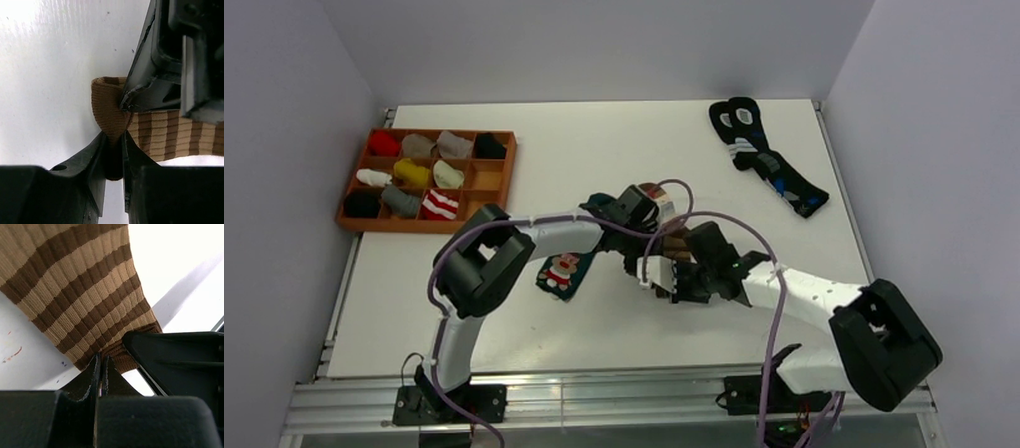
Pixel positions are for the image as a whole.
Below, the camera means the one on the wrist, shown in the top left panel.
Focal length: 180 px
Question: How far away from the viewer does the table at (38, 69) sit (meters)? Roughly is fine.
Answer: It's 0.13 meters away.

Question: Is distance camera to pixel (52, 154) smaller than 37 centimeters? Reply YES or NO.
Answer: YES.

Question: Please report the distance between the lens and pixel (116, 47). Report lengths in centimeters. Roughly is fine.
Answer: That's 13 centimeters.

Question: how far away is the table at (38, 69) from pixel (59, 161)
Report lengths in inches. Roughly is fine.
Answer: I get 3 inches.

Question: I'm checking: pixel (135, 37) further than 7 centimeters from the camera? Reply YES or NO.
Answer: YES.

